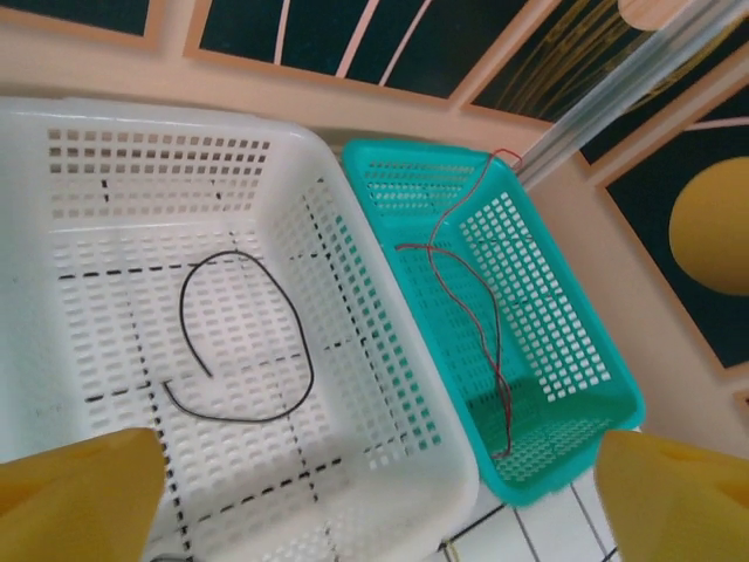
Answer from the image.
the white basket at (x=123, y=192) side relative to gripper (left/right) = left
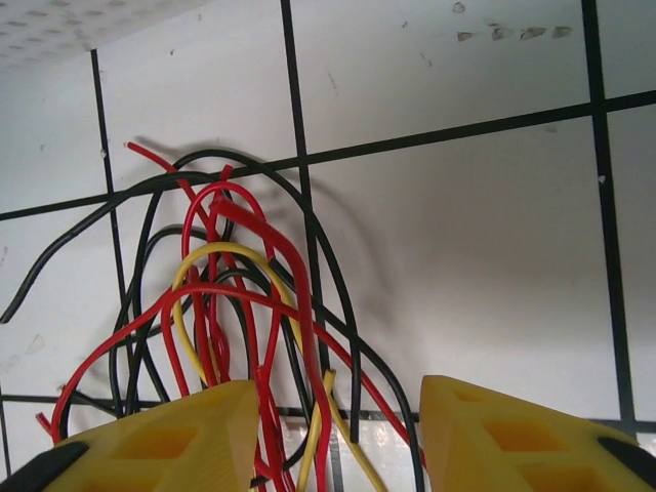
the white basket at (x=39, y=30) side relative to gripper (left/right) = left
